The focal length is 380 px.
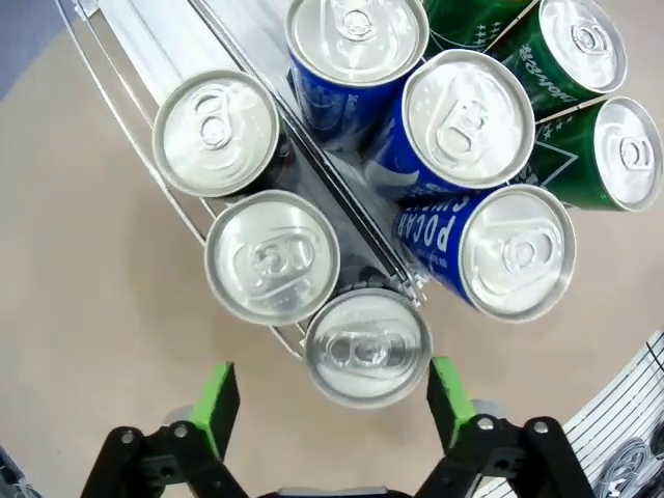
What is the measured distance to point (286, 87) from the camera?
0.811 ft

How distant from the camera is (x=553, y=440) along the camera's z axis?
79mm

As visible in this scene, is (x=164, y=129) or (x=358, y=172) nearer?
(x=164, y=129)

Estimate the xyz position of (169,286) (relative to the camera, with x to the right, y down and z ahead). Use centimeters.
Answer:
(-12.6, 2.7, 26.7)

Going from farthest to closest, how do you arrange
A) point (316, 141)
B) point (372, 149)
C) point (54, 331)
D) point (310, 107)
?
1. point (54, 331)
2. point (316, 141)
3. point (372, 149)
4. point (310, 107)

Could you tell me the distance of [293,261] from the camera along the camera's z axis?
0.142 m

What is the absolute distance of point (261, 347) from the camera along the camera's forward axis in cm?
27.4

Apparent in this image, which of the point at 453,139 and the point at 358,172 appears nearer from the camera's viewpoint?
the point at 453,139

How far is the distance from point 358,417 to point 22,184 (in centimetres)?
36.5

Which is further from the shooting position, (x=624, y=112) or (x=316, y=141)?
(x=316, y=141)

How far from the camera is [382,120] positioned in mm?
159

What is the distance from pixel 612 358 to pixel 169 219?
42.2 centimetres

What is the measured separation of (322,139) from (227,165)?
101mm

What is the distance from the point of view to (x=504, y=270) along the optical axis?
12.7cm

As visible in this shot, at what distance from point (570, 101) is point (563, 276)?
0.260 feet

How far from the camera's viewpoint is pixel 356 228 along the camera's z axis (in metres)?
0.258

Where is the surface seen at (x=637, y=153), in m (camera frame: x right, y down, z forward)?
(0.137, -0.044, 0.124)

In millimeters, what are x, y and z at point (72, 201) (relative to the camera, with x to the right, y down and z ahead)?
(-219, -41, 256)

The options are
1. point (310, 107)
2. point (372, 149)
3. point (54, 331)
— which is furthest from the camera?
point (54, 331)

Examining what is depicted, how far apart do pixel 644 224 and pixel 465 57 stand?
0.305 m

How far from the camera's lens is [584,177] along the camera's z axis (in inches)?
5.23

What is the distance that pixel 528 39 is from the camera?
0.126 metres

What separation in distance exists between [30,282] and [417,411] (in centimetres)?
36.4
